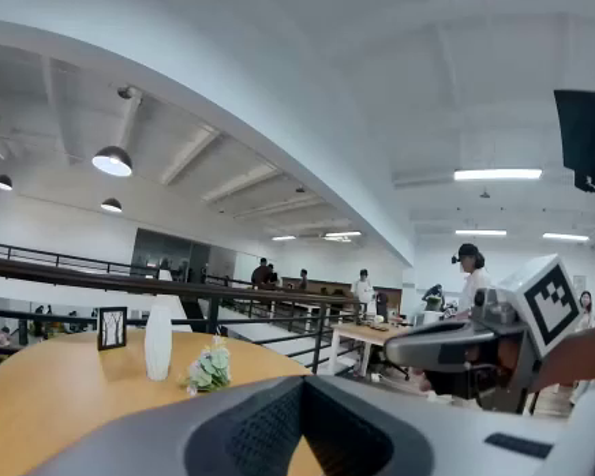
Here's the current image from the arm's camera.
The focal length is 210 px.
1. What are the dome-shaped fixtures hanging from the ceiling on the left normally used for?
Lighting the room.
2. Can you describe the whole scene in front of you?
I see a large indoor space with a high white ceiling, hanging lamps and dark railings. Close to me is a round wooden table holding a dark frame, a tall white vase and a small bunch of flowers and leaves. Several people are standing further back, some near work tables, and part of a gripper fills the bottom of my view.
3. So how much further back is pixel (291,220) than pixel (457,276), then?
181 centimeters
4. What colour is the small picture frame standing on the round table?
Black.
5. Would the vase @ (157,338) be more than 30 centimeters from the camera in this shot? True or false?
True
